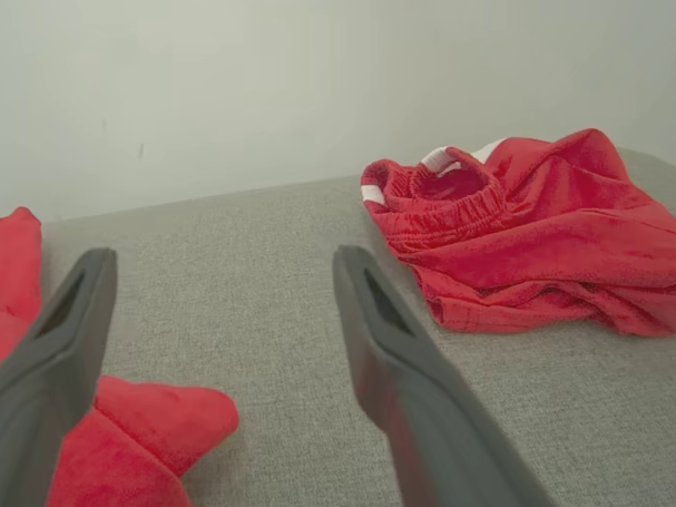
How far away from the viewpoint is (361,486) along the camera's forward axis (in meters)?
0.219

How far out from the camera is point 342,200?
1.376 feet

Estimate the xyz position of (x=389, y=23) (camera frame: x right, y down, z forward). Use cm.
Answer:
(5.3, -23.4, 55.5)

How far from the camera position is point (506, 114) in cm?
63.0

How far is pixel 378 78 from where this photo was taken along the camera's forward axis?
582 millimetres

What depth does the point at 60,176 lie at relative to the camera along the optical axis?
1.865 feet

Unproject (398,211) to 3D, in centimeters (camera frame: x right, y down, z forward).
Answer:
(3.2, -2.4, 30.9)

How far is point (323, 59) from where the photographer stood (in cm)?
56.1

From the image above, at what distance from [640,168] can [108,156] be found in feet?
1.657

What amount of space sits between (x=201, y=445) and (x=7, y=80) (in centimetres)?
49.2

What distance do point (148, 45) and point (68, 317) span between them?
0.510 m

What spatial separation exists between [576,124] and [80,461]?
2.076 feet

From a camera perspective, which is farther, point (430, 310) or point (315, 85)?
point (315, 85)

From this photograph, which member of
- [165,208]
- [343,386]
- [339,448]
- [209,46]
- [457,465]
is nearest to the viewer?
[457,465]

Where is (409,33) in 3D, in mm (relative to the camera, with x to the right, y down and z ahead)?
(74, -227, 565)

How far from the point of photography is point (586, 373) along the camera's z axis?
0.263 meters

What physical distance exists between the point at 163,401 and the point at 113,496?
0.042 meters

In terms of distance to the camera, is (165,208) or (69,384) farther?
(165,208)

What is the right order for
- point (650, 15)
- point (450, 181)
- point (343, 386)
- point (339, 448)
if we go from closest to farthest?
point (339, 448) < point (343, 386) < point (450, 181) < point (650, 15)

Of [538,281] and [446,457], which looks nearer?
[446,457]

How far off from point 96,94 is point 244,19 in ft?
0.575

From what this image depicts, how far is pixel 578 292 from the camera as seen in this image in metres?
0.277

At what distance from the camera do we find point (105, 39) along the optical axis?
506mm
